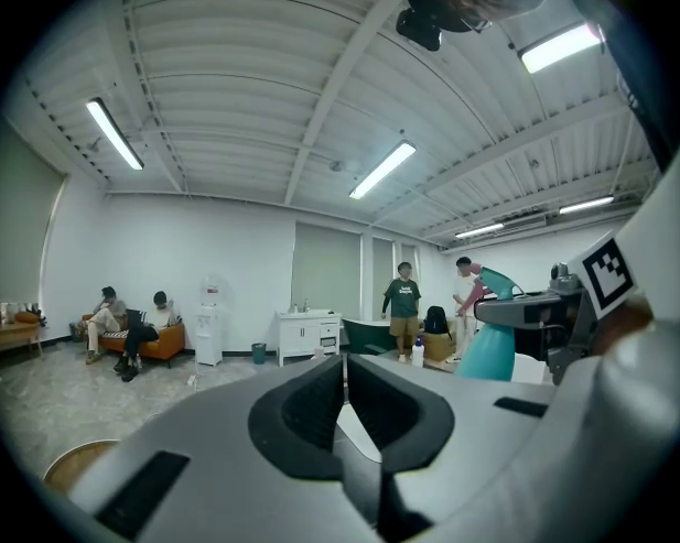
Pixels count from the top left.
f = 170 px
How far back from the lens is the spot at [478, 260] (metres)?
About 3.892 m.
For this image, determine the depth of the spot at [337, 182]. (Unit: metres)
About 2.365 m.
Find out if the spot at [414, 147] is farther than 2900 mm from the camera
No.
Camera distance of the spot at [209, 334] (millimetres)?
About 1886 mm.
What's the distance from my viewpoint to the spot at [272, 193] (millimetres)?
About 2584 mm.
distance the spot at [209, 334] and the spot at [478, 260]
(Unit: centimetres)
About 616.1 cm.
